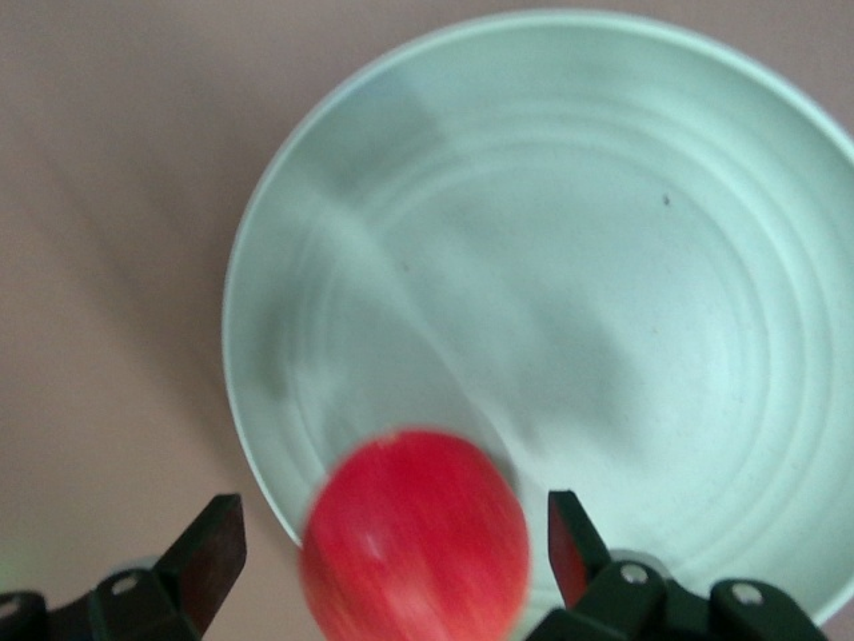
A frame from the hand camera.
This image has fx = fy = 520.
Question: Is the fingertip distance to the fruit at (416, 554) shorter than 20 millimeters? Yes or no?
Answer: No.

